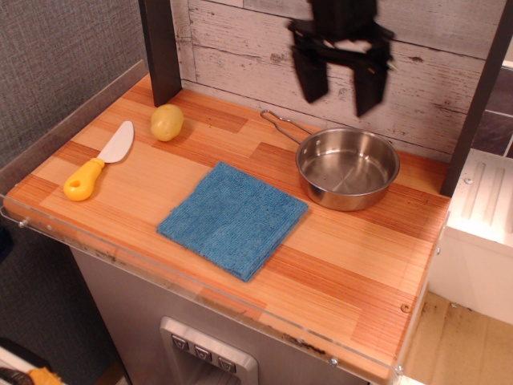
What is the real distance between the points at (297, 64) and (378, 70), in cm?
7.5
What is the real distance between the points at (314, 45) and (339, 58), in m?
0.031
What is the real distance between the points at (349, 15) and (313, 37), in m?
0.051
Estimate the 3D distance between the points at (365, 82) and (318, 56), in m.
0.054
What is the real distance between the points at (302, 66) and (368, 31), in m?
0.066
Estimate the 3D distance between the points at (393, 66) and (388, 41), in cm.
2.2
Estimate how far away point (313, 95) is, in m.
0.428
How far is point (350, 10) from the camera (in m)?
0.360
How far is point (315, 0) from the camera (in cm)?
36.1
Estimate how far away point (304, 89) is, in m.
0.424
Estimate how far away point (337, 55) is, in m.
0.385
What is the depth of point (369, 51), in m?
0.358
